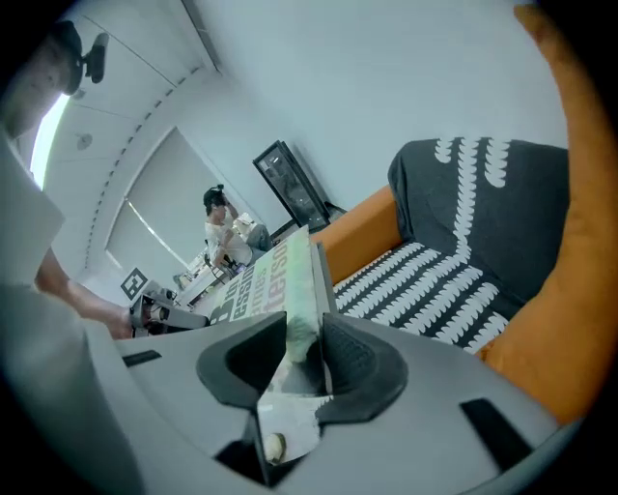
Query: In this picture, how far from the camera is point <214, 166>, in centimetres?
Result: 181.9
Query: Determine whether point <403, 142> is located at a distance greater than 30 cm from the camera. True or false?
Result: true
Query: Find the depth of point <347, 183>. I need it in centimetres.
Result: 99.5
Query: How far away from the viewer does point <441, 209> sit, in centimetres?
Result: 30.5
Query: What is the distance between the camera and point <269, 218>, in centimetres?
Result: 224.1
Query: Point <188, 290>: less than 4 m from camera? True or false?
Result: true
